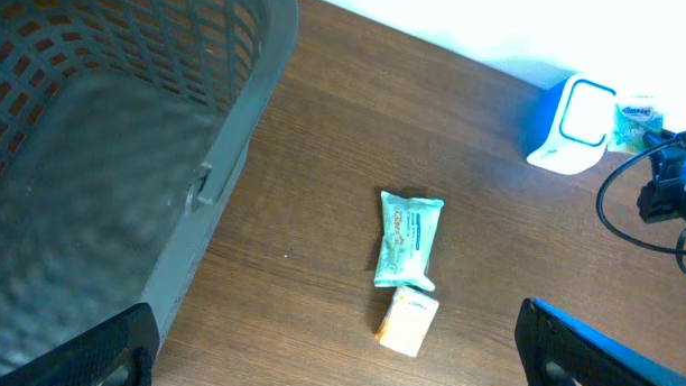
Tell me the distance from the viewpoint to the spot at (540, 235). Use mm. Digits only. 551
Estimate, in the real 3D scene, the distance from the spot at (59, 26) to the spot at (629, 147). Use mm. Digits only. 674
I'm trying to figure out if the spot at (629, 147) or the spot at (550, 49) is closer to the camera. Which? spot at (629, 147)
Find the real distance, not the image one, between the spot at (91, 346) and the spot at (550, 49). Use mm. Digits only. 629
